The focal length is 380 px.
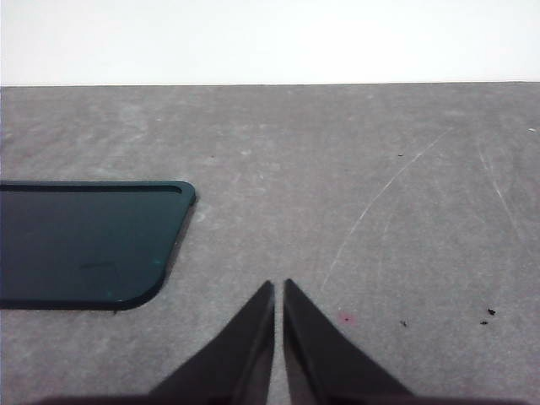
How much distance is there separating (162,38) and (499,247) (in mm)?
592

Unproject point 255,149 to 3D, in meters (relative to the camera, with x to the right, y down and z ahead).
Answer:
(-0.027, -0.064, 0.468)

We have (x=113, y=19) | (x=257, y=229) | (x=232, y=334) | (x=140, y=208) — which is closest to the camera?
(x=232, y=334)

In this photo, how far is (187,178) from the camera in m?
0.413

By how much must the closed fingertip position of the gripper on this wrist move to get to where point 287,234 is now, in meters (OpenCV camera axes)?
(0.008, 0.000, 0.205)

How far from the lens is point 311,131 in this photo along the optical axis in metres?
0.513

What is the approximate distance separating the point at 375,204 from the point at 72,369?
0.899 ft

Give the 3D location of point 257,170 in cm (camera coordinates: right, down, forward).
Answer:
(-2.1, -3.4, 42.5)

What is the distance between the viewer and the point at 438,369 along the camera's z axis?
0.729ft

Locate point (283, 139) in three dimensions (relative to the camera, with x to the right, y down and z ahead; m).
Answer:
(0.009, -0.080, 0.491)

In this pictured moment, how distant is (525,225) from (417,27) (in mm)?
422

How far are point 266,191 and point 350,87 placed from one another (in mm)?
361

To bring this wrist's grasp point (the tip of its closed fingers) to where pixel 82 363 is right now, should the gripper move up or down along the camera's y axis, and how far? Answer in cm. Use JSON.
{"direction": "down", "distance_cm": 6.8}

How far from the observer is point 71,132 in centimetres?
52.2

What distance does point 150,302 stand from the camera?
0.268 meters

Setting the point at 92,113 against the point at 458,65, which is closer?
the point at 92,113

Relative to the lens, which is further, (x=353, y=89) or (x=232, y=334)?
(x=353, y=89)

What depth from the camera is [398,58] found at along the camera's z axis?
0.651 meters

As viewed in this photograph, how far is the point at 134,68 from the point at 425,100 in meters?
0.496

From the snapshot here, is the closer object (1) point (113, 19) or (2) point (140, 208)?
(2) point (140, 208)

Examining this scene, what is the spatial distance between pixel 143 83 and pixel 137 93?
0.042 m

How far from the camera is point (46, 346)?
0.239 metres

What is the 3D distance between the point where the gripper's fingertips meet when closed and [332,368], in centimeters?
5.1

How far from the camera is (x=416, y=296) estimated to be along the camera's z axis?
0.880ft

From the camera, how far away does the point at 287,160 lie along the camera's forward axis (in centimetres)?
44.3

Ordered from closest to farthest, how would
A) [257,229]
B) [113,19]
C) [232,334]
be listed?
[232,334], [257,229], [113,19]

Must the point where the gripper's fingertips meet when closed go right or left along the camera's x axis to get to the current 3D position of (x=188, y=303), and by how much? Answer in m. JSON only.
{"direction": "left", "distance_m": 0.063}
